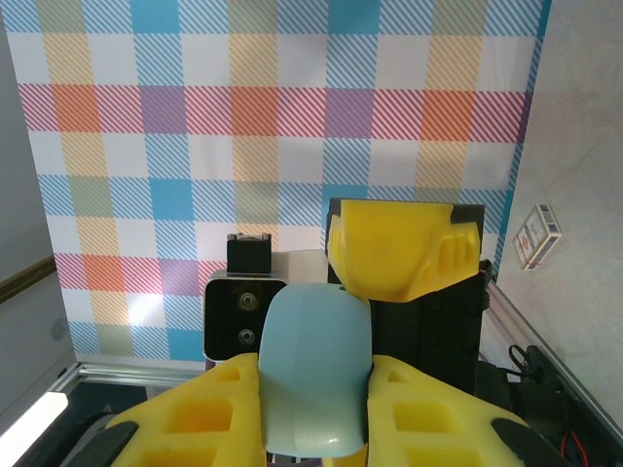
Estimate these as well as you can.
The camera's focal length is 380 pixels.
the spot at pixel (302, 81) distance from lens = 68.4 centimetres.
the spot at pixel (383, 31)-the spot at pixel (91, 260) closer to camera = The spot at pixel (383, 31).
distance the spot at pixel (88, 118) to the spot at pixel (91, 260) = 30.8 centimetres.
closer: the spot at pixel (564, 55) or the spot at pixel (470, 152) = The spot at pixel (564, 55).
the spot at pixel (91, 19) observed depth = 68.5 centimetres.
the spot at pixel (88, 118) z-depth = 74.3 centimetres.
